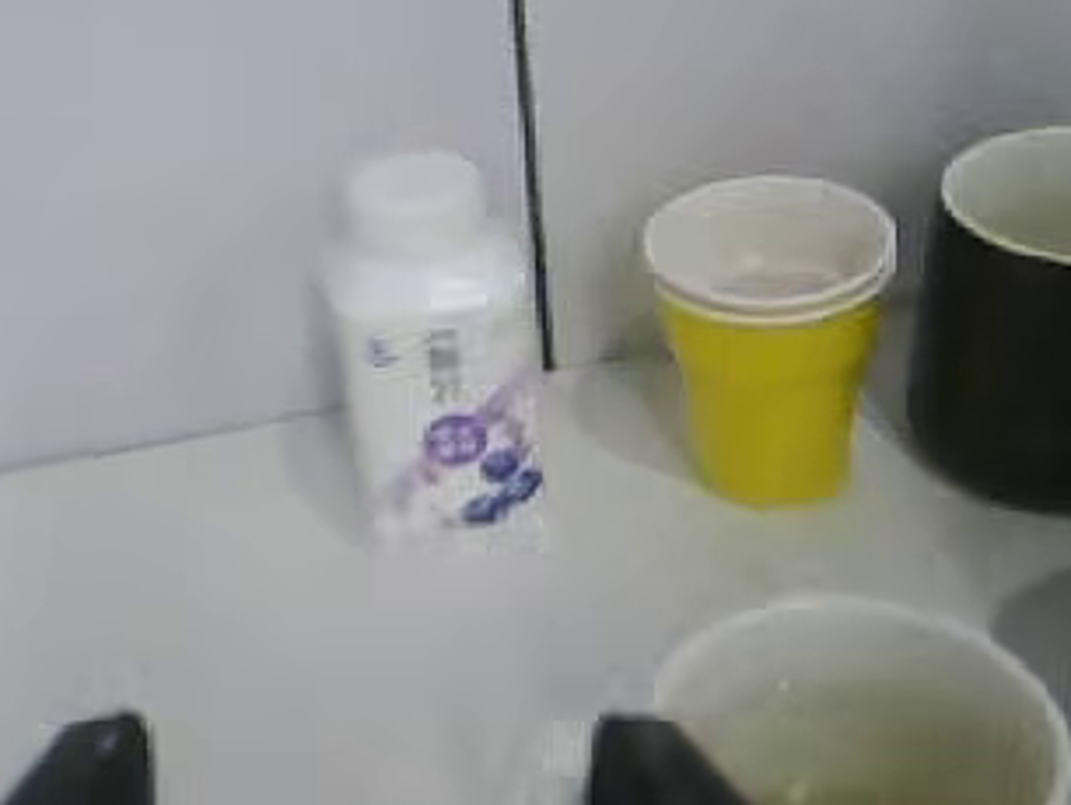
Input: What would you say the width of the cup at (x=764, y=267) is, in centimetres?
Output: About 5.8 centimetres.
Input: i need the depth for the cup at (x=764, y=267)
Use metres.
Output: I'd estimate 0.532 metres.
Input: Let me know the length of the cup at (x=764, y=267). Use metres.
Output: I'd guess 0.101 metres.
